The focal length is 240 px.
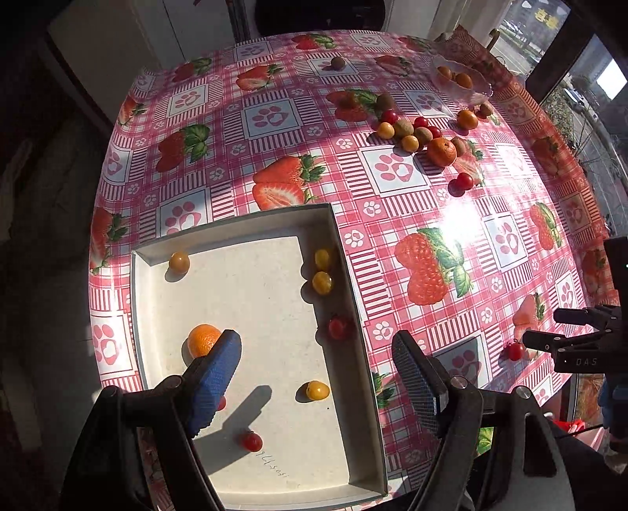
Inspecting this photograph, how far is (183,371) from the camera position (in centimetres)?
20.4

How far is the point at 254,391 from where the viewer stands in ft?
0.664

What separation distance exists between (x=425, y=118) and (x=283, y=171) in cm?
21.3

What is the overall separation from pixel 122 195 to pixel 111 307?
152 millimetres

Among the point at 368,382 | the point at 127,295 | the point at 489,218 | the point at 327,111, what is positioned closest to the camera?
the point at 368,382

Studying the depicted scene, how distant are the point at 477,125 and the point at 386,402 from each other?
1.316 ft

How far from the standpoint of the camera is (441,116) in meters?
0.289

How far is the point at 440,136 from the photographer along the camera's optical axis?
10.25 inches

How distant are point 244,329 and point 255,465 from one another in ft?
0.484

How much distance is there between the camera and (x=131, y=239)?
0.233 m

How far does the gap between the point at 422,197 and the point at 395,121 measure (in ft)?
0.355

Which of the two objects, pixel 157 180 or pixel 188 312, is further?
pixel 157 180

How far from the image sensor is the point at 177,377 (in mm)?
72

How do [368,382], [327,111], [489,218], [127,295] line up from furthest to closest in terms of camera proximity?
1. [327,111]
2. [489,218]
3. [127,295]
4. [368,382]

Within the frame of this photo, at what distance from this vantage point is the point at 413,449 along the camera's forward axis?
19.0 cm

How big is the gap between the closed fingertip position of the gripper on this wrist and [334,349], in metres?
0.094

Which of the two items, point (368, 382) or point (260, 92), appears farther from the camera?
point (260, 92)

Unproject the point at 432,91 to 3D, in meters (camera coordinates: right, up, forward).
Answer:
(0.206, 0.312, 0.307)

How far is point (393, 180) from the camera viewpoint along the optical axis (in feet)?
0.848

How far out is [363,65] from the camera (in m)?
0.318

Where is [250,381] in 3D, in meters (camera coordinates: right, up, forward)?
(-0.062, -0.106, 0.205)

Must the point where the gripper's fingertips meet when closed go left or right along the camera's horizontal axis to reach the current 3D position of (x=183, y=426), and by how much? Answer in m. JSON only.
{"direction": "left", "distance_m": 0.040}

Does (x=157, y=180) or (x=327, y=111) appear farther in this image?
(x=327, y=111)

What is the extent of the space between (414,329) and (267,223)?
0.583 ft

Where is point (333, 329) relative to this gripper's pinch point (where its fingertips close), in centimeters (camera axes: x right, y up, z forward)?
(1.5, -1.7, 7.2)

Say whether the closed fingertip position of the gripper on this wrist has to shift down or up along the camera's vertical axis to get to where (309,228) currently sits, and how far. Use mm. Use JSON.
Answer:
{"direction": "up", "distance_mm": 74}

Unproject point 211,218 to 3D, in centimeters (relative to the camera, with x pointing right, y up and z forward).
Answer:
(-11.5, 5.5, 24.6)
